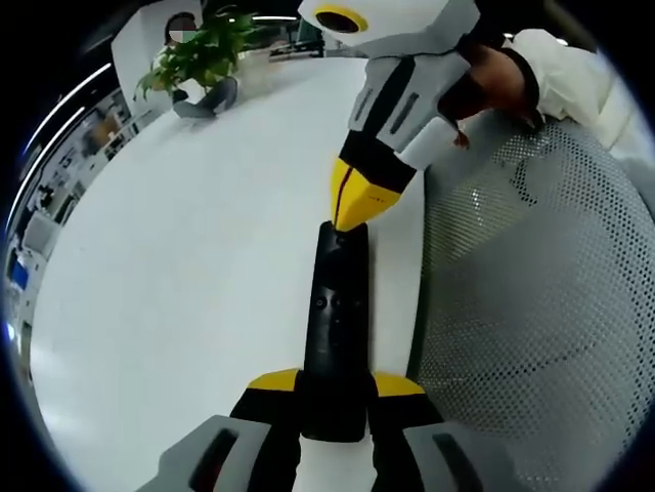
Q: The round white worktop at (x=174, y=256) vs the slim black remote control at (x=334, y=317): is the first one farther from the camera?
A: yes
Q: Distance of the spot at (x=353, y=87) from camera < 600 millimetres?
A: yes
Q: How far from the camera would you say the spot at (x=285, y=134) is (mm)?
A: 270 millimetres
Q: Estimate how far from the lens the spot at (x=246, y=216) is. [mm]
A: 190 millimetres
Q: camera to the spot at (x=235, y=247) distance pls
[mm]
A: 173 millimetres
